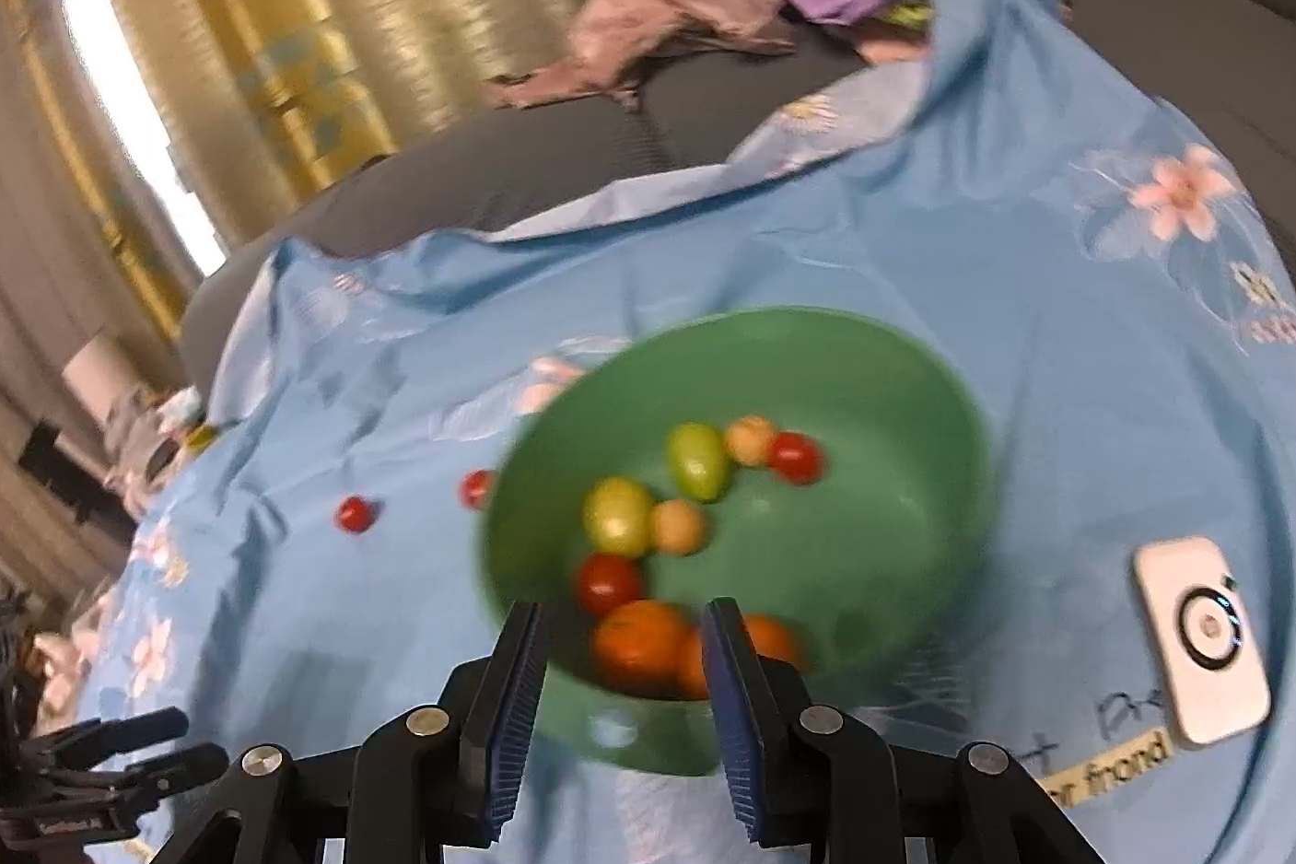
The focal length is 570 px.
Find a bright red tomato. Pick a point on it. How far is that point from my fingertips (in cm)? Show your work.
Where the fingertips would meet: pixel (633, 624), depth ~ 12.9 cm
Bright red tomato: pixel (609, 582), depth ~ 25.0 cm
Forward = object depth - fingertip depth = 25.0 - 12.9 = 12.1 cm
Right of the fingertips ~ -1.0 cm
Down from the fingertips ~ 1.4 cm
Distance = sqrt(forward**2 + right**2 + down**2) = sqrt(12.1**2 + (-1.0)**2 + 1.4**2) = 12.2 cm
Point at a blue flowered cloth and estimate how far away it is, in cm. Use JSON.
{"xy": [1048, 225], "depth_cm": 37.4}
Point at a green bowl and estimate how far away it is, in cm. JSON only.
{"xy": [859, 557], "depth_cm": 23.5}
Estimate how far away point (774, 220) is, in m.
0.44
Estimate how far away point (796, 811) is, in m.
0.07
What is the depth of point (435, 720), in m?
0.07
